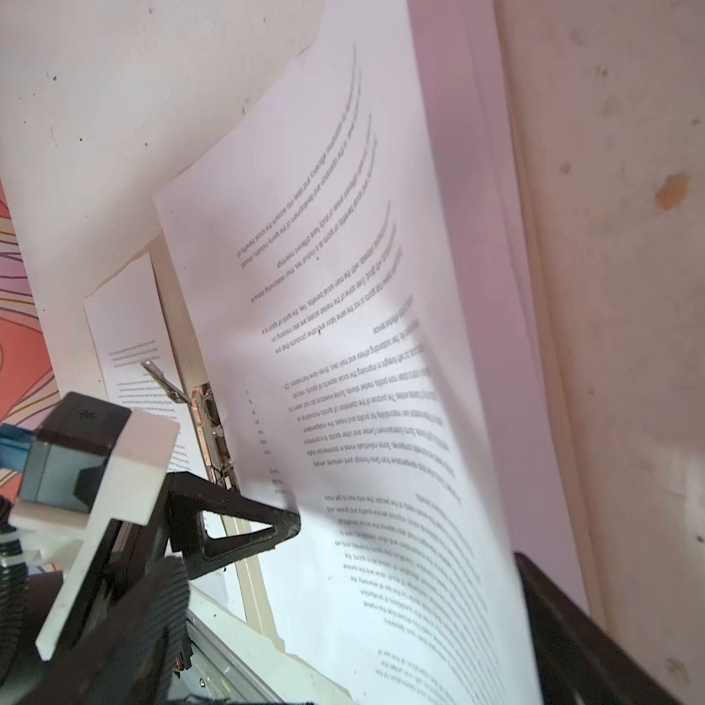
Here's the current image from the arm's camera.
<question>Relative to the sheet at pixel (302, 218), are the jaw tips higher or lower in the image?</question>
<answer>The jaw tips are lower in the image.</answer>
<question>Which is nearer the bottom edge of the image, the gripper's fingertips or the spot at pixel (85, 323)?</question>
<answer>The gripper's fingertips are closer to the bottom edge than the spot at pixel (85, 323).</answer>
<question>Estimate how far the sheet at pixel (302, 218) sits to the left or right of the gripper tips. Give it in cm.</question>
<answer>Estimate: 1.6 cm to the left.</answer>
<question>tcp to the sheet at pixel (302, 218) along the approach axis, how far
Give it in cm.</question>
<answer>Around 13.4 cm forward.</answer>
